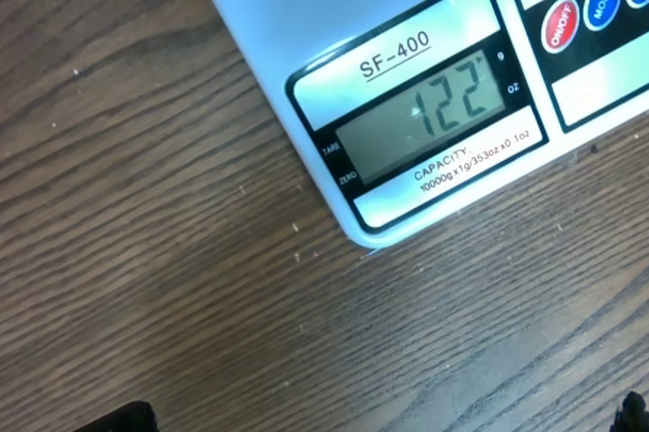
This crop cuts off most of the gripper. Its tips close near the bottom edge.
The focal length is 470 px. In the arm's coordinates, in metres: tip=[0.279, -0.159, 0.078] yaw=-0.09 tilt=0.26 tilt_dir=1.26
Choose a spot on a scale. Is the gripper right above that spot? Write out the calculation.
Scale: at (435, 95)
Where the gripper would land: (377, 305)
Gap right in the picture ~ 0.017 m
Gap up in the picture ~ 0.074 m
Picture right, in the arm's axes = (cos(yaw), sin(yaw)) = (cos(-0.09), sin(-0.09)) = (0.996, -0.090)
Picture up, in the arm's axes = (-sin(yaw), cos(yaw)) = (0.090, 0.996)
Move = gap right * picture right + gap up * picture up = 0.017 * (0.996, -0.090) + 0.074 * (0.090, 0.996) = (0.024, 0.072) m
Target = tip + move = (0.279, -0.159) + (0.024, 0.072) = (0.303, -0.087) m
Distance to move = sqrt(0.024**2 + 0.072**2) = 0.076 m
Lined up (within 0.02 m)? 0.076 >= 0.02, so no
